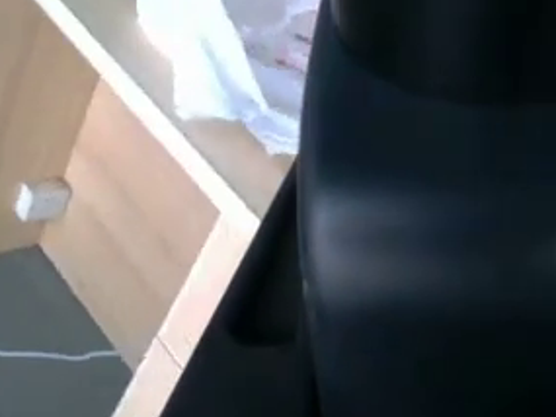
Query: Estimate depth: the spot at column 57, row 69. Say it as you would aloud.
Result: one hundred twenty-eight centimetres
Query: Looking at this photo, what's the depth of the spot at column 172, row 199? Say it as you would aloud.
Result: one hundred thirty-five centimetres
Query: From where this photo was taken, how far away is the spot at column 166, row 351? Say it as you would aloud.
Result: fifty centimetres
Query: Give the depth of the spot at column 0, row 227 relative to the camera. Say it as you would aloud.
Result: one hundred forty-nine centimetres
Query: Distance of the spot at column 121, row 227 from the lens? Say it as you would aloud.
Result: one hundred forty-seven centimetres
